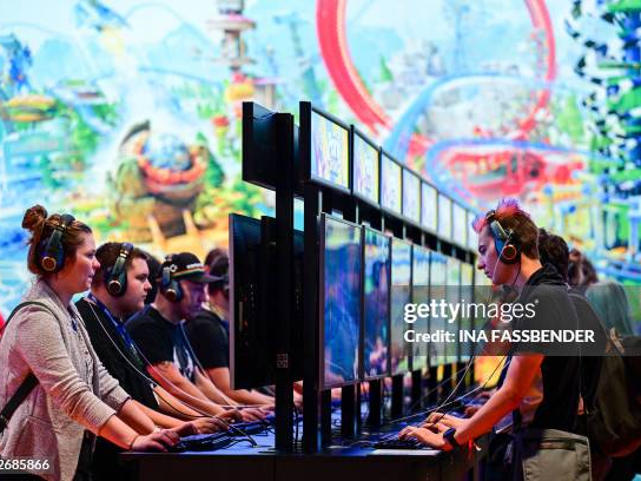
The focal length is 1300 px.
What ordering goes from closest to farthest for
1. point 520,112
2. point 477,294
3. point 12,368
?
point 12,368 < point 477,294 < point 520,112

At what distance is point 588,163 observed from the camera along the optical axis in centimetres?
1326

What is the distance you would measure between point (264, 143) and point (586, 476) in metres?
1.61

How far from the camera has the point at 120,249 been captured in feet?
17.9

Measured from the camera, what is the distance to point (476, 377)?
40.6 feet

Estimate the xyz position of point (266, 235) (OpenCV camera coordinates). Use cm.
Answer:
(-19, -2, 468)

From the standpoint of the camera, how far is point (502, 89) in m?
13.5

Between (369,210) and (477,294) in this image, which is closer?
(369,210)

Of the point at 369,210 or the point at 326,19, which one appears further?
the point at 326,19

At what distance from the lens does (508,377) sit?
13.9 feet

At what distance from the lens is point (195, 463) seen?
166 inches

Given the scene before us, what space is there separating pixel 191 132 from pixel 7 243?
2256 millimetres

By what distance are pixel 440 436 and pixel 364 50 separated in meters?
9.41

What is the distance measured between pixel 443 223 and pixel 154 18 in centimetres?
556

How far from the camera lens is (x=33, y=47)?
1374 centimetres

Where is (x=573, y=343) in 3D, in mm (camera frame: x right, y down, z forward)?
(844, 344, 4329)

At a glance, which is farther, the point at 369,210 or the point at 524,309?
the point at 369,210

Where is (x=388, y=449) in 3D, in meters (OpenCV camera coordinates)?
(0.23, 0.72, 4.48)

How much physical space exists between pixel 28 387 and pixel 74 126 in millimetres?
10093

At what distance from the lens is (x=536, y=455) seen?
14.4 ft

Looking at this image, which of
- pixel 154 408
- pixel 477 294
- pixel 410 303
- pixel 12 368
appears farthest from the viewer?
pixel 477 294

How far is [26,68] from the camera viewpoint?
1385 centimetres

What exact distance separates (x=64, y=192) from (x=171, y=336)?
314 inches
